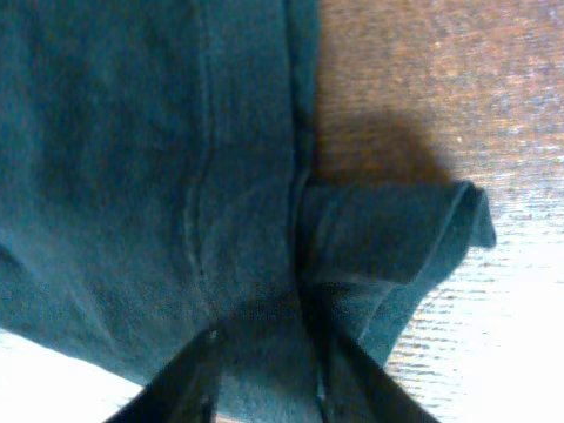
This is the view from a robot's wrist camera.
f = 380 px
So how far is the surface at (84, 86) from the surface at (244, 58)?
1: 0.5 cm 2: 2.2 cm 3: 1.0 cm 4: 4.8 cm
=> 4: 4.8 cm
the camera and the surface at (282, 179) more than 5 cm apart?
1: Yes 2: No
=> 1: Yes
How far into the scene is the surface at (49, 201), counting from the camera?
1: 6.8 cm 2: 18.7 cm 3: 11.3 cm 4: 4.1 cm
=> 3: 11.3 cm
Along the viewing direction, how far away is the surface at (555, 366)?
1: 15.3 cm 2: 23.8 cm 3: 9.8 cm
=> 3: 9.8 cm
